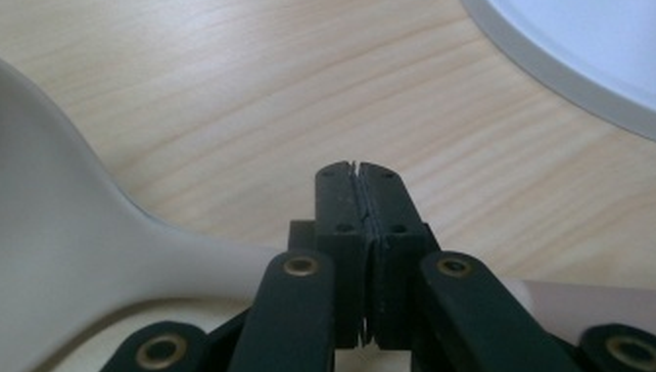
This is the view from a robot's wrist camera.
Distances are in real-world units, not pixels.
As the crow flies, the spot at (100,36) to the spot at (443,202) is 143 mm.
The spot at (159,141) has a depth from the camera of 138 mm.
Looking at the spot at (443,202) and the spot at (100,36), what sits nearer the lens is the spot at (443,202).
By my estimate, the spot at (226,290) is 93 mm from the camera.
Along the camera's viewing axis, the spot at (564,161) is 152 mm out.
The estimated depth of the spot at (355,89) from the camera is 159 mm.
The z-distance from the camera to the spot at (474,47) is 178 mm.
